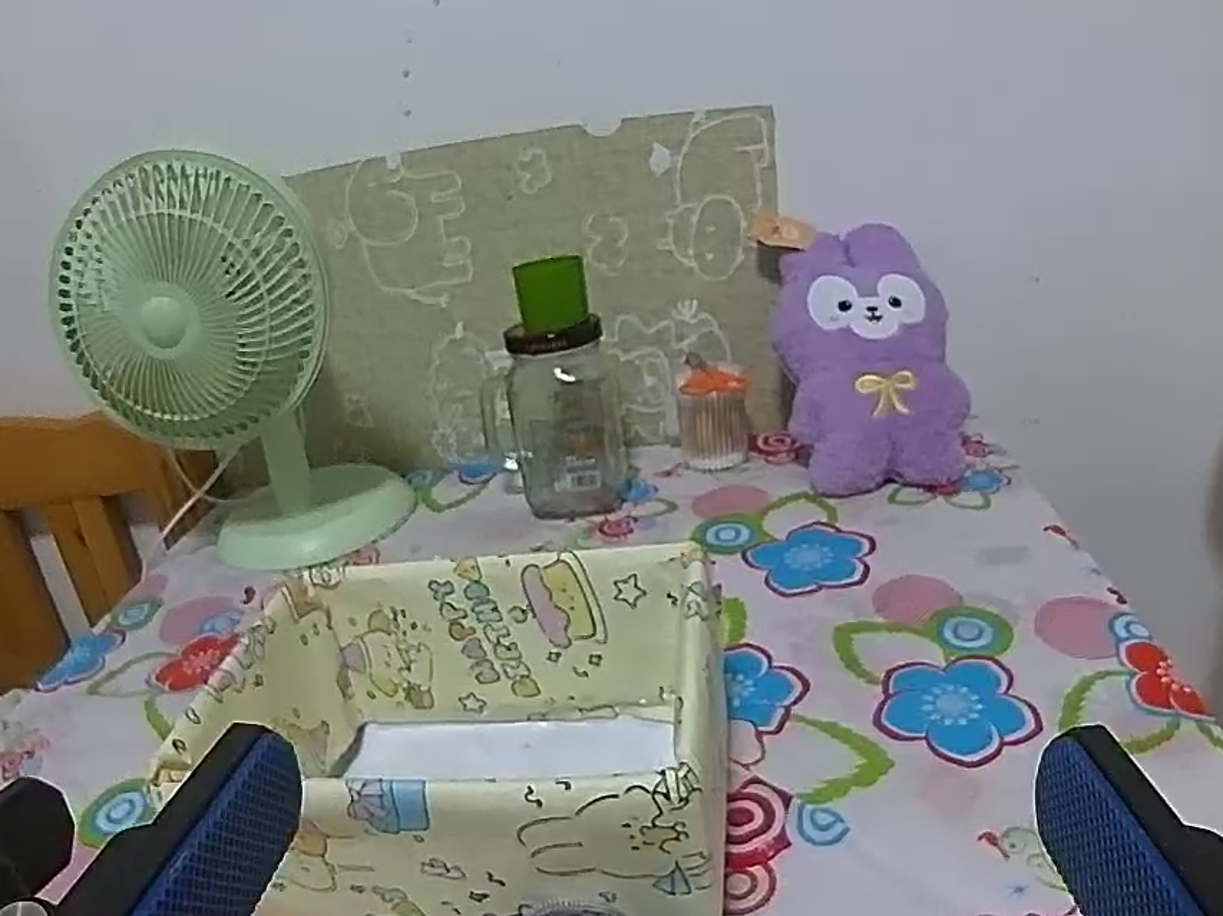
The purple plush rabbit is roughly five inches across.
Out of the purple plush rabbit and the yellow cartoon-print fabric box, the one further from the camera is the purple plush rabbit.
